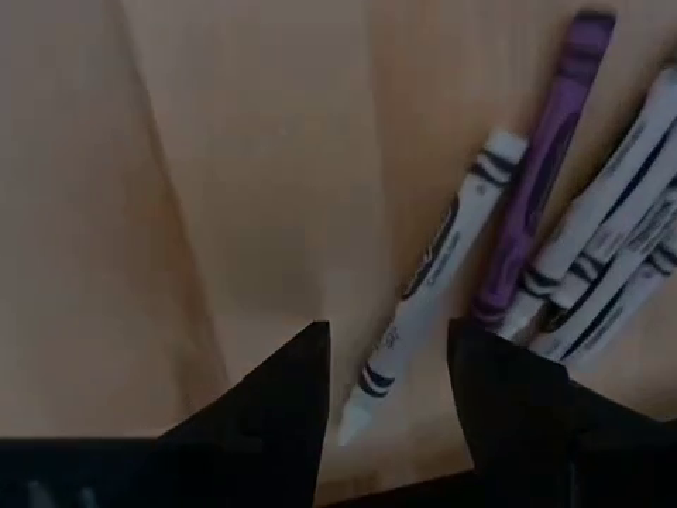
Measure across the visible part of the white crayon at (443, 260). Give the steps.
True size ≈ 9.8 cm
Edge pixels: (346, 443), (511, 134)
Size in the image = √((511 - 346)² + (443 - 134)²) = 350 px
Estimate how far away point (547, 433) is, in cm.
6.1
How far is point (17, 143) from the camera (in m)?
0.095
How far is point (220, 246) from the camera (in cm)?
11.2
